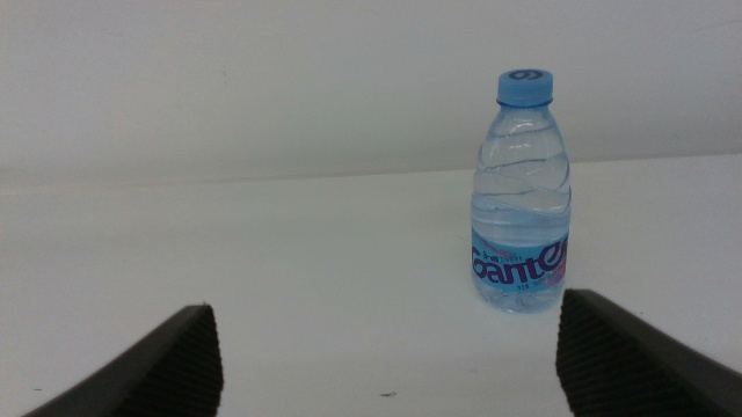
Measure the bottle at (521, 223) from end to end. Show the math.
Real span ≈ 15.9 cm
Edges: (521, 70), (521, 312)
Span in the image = 312 − 70 = 242 px
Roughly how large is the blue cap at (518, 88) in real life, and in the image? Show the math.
Real span ≈ 3.0 cm
Edges: (499, 88), (552, 88)
Span in the image = 552 − 499 = 53 px
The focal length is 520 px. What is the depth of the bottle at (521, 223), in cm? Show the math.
Distance = focal length × real span / span in the image = 520 × 15.9 / 242 = 34.2 cm
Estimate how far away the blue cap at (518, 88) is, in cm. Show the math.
Distance = focal length × real span / span in the image = 520 × 3.0 / 53 = 29.4 cm
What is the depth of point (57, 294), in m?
0.446
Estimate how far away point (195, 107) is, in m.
0.634
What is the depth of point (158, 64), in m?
0.610
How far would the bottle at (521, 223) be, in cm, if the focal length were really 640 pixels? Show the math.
Distance = focal length × real span / span in the image = 640 × 15.9 / 242 = 42.0 cm
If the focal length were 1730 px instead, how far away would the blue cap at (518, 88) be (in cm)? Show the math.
Distance = focal length × real span / span in the image = 1730 × 3.0 / 53 = 97.9 cm
